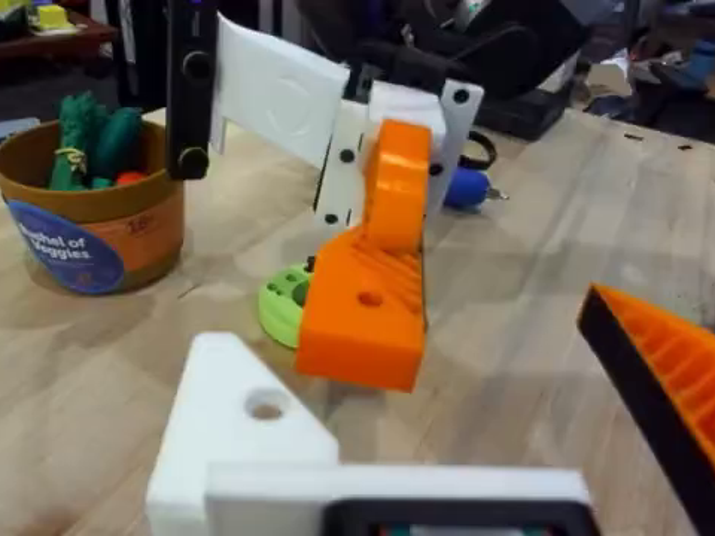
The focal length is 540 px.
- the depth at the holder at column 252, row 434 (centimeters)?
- 12.4 centimeters
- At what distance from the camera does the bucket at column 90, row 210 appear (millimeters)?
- 365 millimeters
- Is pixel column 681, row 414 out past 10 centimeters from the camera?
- yes
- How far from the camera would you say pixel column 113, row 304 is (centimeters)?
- 41.4 centimeters
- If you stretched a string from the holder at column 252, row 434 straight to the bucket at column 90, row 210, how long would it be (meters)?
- 0.299 meters
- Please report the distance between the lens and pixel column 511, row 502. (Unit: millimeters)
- 102 millimeters
